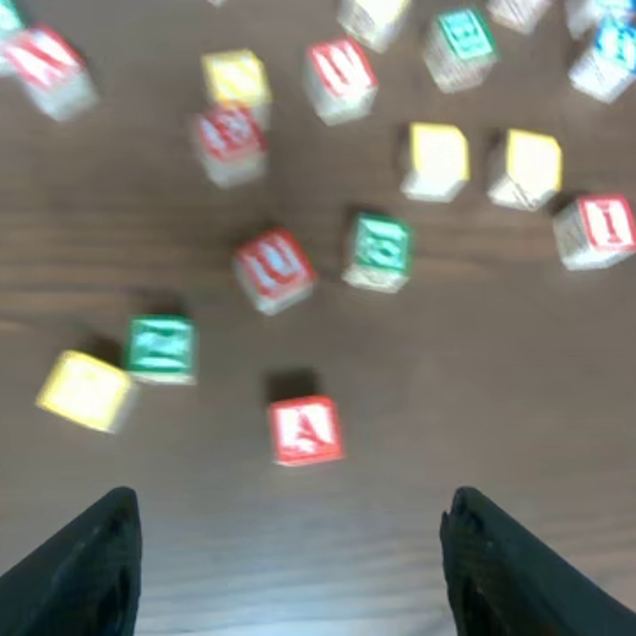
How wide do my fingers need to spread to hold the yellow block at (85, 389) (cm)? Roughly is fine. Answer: about 4 centimeters
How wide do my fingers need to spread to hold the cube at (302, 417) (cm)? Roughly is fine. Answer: about 3 centimeters
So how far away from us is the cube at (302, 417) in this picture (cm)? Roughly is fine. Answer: about 28 centimeters
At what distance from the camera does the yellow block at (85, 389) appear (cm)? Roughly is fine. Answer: about 28 centimeters
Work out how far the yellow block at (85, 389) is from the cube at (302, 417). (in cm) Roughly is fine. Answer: about 11 centimeters
